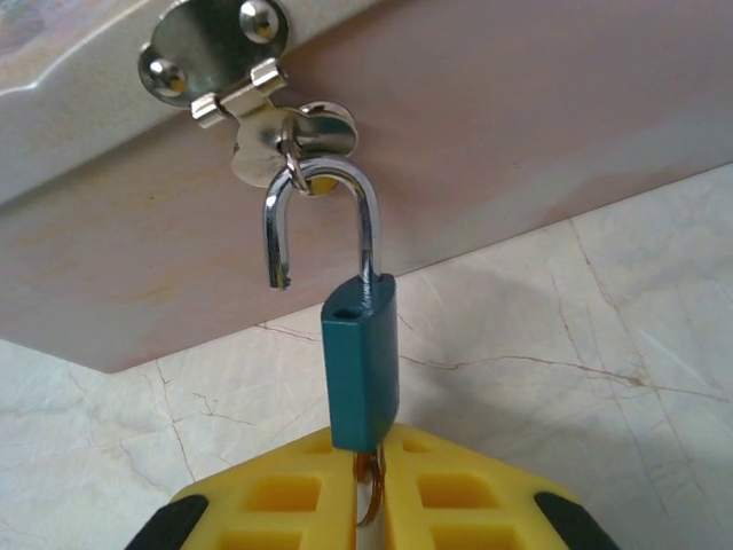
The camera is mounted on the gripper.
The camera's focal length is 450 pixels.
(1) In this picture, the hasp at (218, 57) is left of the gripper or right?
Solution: left
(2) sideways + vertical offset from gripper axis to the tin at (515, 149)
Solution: right: 2.9 cm; up: 5.6 cm
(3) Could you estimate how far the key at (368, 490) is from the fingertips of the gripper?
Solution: 0.8 cm
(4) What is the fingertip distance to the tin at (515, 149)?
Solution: 6.7 cm
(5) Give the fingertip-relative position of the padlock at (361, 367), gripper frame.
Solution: left: 0.1 cm; up: 2.7 cm; back: 0.9 cm
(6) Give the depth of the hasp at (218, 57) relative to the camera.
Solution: 6.2 cm
